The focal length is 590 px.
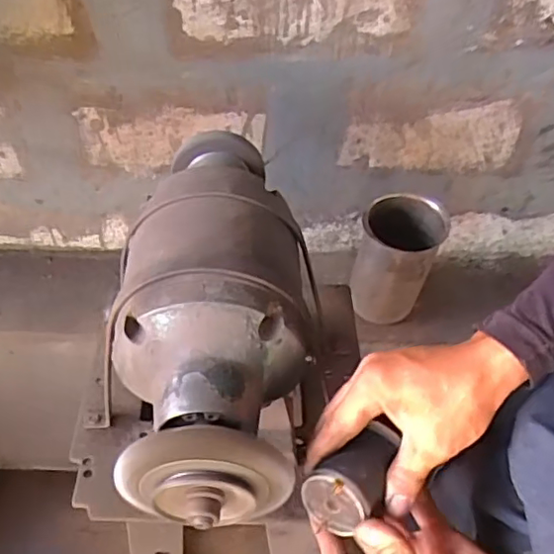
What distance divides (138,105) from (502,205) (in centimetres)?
65.0

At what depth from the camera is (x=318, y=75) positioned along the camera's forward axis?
90.3 centimetres

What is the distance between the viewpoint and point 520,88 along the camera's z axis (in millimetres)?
934

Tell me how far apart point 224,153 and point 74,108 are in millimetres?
419

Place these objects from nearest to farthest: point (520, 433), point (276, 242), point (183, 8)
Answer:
1. point (520, 433)
2. point (276, 242)
3. point (183, 8)

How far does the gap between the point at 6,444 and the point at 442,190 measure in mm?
1110

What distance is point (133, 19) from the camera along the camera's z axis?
83.7 cm

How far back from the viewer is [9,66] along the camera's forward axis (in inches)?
34.49

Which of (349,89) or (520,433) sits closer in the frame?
(520,433)

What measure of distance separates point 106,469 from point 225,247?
0.274 metres

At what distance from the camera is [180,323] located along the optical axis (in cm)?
42.7

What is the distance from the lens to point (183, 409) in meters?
0.412

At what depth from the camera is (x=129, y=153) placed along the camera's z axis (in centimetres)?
99.2

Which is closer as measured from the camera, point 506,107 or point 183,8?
point 183,8

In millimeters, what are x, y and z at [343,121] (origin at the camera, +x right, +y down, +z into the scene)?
(104, -250, 966)

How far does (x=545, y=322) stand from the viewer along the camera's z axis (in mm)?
399

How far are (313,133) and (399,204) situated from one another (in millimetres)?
182

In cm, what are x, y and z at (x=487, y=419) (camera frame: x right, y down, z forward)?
(13.9, 9.6, 40.4)

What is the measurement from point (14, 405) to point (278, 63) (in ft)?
2.876

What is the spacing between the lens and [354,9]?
835mm

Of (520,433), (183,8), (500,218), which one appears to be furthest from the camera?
(500,218)

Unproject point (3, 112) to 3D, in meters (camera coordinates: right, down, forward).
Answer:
(-0.446, -0.268, 0.932)

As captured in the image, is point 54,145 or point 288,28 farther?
point 54,145
